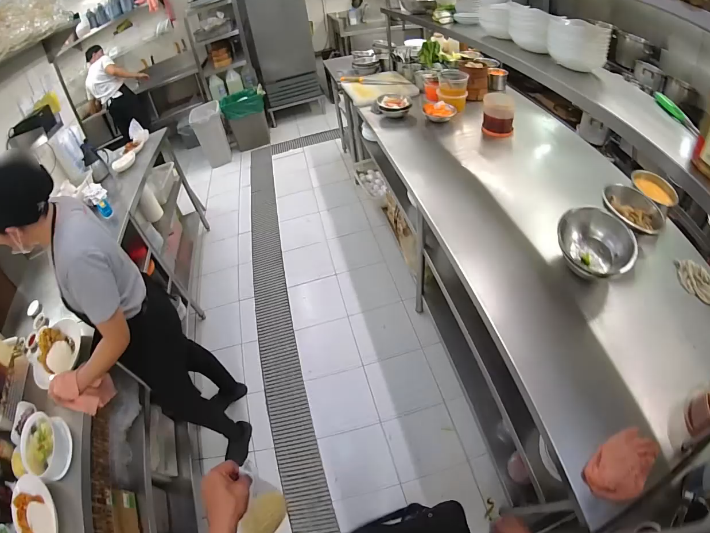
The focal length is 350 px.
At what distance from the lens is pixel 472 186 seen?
1114 millimetres

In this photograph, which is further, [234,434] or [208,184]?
[208,184]

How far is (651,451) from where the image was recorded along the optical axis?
461mm

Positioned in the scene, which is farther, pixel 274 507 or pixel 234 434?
pixel 234 434

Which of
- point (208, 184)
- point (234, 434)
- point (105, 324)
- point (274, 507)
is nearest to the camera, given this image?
point (274, 507)

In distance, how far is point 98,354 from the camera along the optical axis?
739 mm

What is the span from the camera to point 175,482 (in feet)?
3.89

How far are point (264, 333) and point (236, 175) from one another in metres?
1.82

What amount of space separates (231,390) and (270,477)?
48.5cm

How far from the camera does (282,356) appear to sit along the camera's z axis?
183.7cm

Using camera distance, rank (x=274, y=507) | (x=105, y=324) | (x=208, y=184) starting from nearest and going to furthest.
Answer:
(x=274, y=507), (x=105, y=324), (x=208, y=184)

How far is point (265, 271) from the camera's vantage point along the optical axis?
2.28m

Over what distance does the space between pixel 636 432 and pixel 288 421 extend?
146.0 cm

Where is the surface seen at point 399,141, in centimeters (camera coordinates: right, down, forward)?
(18.8, -54.2, 144.8)

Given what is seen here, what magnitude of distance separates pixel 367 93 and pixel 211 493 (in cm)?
178.3

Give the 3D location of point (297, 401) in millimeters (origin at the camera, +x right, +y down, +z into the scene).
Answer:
(-290, 668, 1646)

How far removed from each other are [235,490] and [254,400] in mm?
1281

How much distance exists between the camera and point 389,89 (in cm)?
181.0

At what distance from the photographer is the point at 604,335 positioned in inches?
26.89

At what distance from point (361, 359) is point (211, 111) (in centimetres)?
279.2

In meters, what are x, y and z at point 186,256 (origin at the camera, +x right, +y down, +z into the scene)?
(-1.120, -0.063, 2.156)

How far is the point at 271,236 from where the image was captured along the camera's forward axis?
2.50 metres
